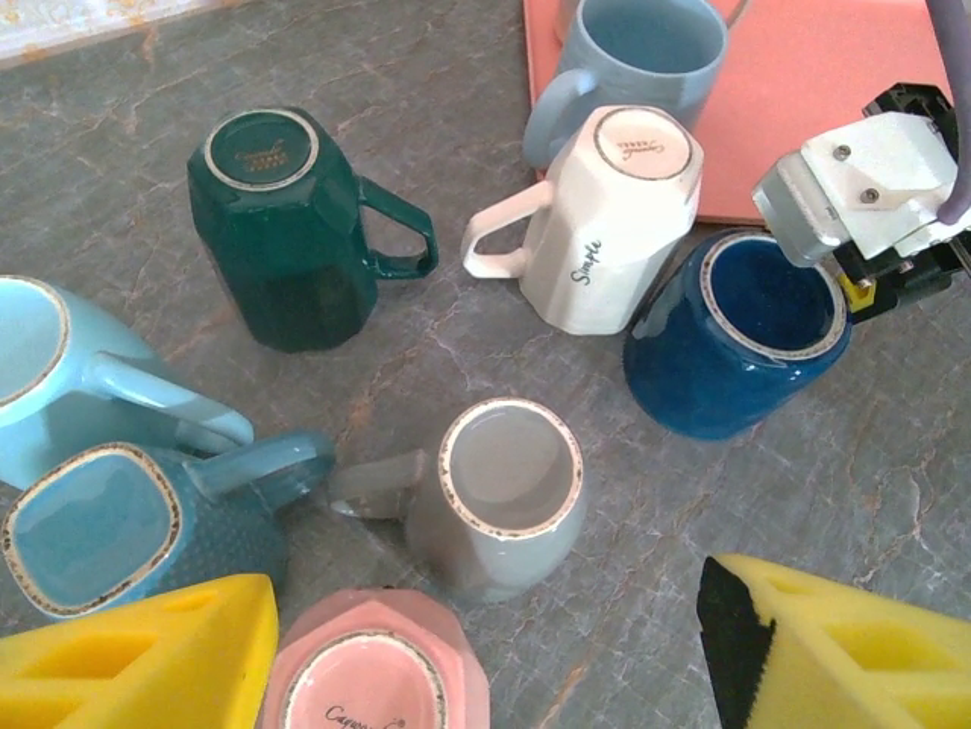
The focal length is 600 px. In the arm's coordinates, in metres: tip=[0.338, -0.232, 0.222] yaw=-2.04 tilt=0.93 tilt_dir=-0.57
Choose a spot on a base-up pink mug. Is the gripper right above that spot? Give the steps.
Base-up pink mug: at (380, 684)
Where the gripper would land: (445, 627)
Error right in the image ≈ -0.019 m
Error up in the image ≈ -0.015 m
Image right, in the arm's axes = (cos(yaw), sin(yaw)) = (cos(-2.04), sin(-2.04)) = (-0.452, -0.892)
Image up, in the arm's axes = (-sin(yaw), cos(yaw)) = (0.892, -0.452)
Move = error right · image right + error up · image up = -0.019 · (-0.452, -0.892) + (-0.015) · (0.892, -0.452) = (-0.005, 0.024) m
Target = tip + move = (0.338, -0.232) + (-0.005, 0.024) = (0.333, -0.208) m
Distance to move = √((-0.005)² + 0.024²) = 0.025 m
Lined up (within 0.02 m)? 0.025 ≥ 0.02, so no
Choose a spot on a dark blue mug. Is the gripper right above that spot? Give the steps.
Dark blue mug: at (736, 334)
Where the gripper would land: (445, 627)
Error right in the image ≈ 0.127 m
Error up in the image ≈ 0.121 m
Image right, in the arm's axes = (cos(yaw), sin(yaw)) = (cos(-2.04), sin(-2.04)) = (-0.452, -0.892)
Image up, in the arm's axes = (-sin(yaw), cos(yaw)) = (0.892, -0.452)
Move = error right · image right + error up · image up = 0.127 · (-0.452, -0.892) + 0.121 · (0.892, -0.452) = (0.051, -0.168) m
Target = tip + move = (0.338, -0.232) + (0.051, -0.168) = (0.389, -0.400) m
Distance to move = √(0.051² + (-0.168)²) = 0.176 m
Lined up (within 0.02 m)? 0.176 ≥ 0.02, so no
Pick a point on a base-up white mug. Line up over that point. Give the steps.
Base-up white mug: at (607, 213)
Where the gripper would land: (445, 627)
Error right in the image ≈ 0.070 m
Error up in the image ≈ 0.174 m
Image right, in the arm's axes = (cos(yaw), sin(yaw)) = (cos(-2.04), sin(-2.04)) = (-0.452, -0.892)
Image up, in the arm's axes = (-sin(yaw), cos(yaw)) = (0.892, -0.452)
Move = error right · image right + error up · image up = 0.070 · (-0.452, -0.892) + 0.174 · (0.892, -0.452) = (0.124, -0.141) m
Target = tip + move = (0.338, -0.232) + (0.124, -0.141) = (0.462, -0.373) m
Distance to move = √(0.124² + (-0.141)²) = 0.188 m
Lined up already (within 0.02 m)? 0.188 ≥ 0.02, so no
